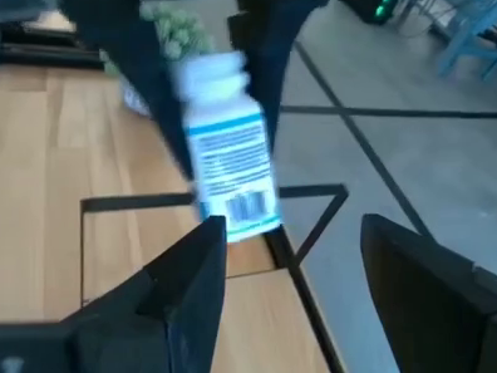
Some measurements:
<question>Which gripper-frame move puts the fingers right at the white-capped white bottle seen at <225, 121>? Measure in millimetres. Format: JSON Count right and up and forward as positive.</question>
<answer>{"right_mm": -25, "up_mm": 12, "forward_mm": 75}</answer>
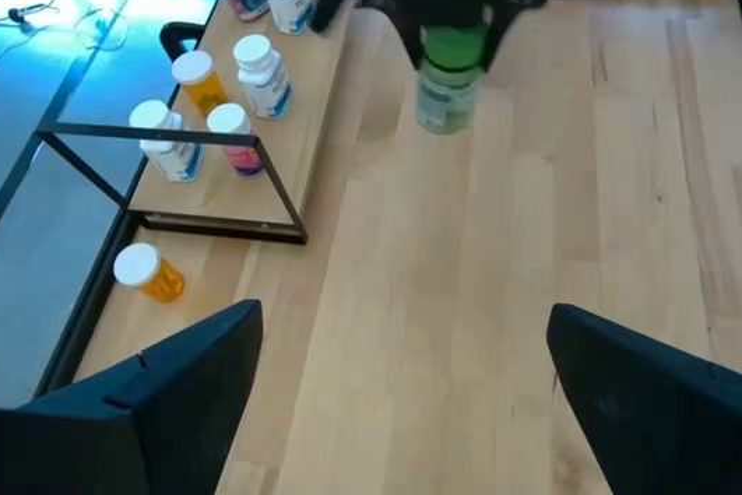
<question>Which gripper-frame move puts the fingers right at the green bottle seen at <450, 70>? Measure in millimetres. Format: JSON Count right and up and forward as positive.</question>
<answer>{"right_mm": 51, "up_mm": 64, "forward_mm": 256}</answer>
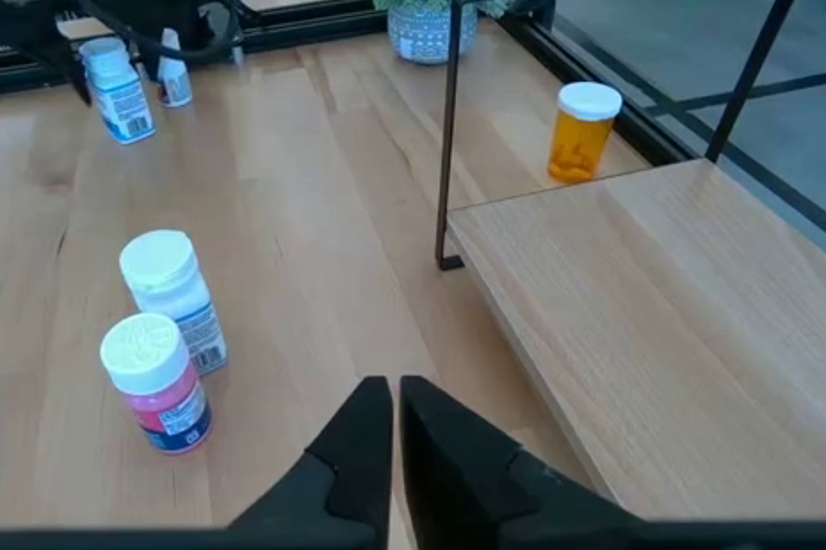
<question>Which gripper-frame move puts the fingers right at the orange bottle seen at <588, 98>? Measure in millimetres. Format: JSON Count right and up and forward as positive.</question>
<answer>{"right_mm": 167, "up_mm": 47, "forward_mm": 354}</answer>
